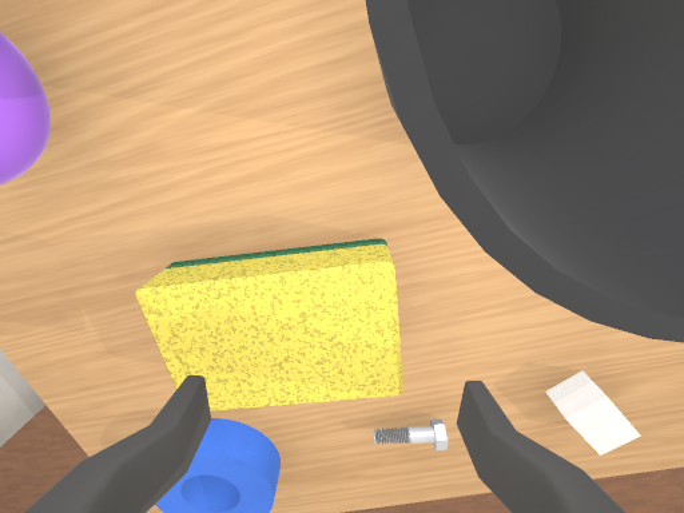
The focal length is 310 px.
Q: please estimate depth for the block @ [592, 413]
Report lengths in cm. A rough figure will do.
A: Roughly 15 cm.
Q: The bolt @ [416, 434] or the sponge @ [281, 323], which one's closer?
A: The sponge.
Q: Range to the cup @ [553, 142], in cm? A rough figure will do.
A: Roughly 9 cm.
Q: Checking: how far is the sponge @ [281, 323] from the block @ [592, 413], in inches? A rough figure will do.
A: Roughly 6 in.
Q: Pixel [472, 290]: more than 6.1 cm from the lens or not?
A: Yes.
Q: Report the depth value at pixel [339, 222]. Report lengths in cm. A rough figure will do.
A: Roughly 13 cm.
